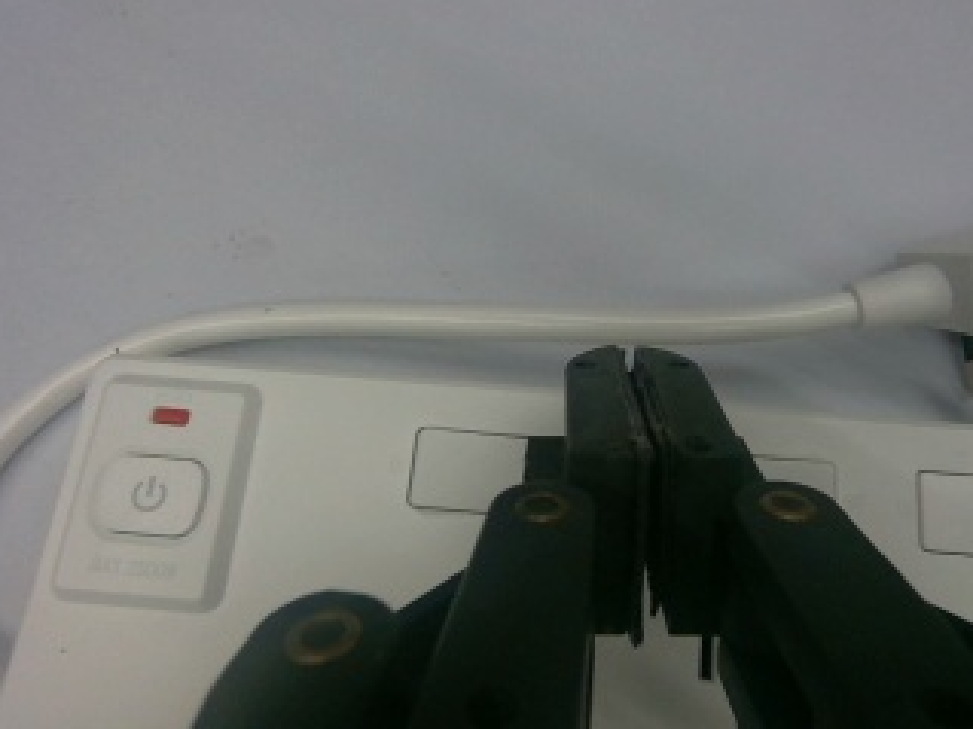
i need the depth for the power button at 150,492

4.5 in

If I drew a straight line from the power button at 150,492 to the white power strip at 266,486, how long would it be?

0.8 in

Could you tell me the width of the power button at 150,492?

0.7 in

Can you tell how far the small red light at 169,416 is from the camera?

4.6 in

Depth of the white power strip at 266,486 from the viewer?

4.6 in

